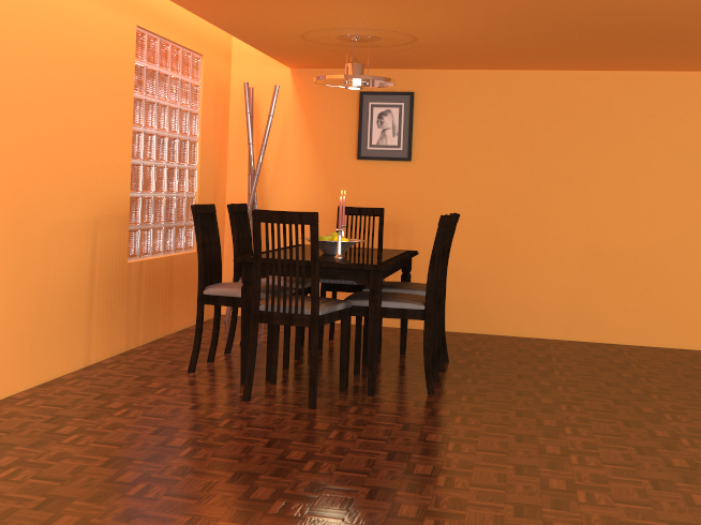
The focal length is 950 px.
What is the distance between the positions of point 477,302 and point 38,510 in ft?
13.5

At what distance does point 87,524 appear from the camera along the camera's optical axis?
2462mm

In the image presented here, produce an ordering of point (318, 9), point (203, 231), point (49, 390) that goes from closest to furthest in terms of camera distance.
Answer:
point (49, 390)
point (318, 9)
point (203, 231)

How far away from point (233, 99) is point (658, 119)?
277cm

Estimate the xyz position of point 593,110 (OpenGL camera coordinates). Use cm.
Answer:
(153, 96, -608)

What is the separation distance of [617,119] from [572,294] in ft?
3.72

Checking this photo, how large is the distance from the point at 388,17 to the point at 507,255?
227 cm

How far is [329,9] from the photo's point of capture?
14.0ft

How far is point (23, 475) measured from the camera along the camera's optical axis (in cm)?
283

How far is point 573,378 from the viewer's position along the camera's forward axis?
489 centimetres

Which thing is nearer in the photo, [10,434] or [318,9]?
[10,434]

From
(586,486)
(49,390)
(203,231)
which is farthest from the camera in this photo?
(203,231)

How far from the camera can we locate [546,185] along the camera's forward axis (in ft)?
20.2

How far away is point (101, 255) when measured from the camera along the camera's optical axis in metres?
4.59

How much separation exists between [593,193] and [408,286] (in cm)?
181

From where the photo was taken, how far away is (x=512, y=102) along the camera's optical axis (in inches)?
243

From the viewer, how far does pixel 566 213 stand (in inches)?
242

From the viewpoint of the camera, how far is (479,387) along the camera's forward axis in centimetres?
454

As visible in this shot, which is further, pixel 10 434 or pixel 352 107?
pixel 352 107

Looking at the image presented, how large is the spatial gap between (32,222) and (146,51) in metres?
1.49

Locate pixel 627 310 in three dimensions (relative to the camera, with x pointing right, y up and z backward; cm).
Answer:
(173, -29, -613)

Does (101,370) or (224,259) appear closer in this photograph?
(101,370)

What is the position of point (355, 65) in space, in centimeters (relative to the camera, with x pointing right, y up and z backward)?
(3, 104, -499)
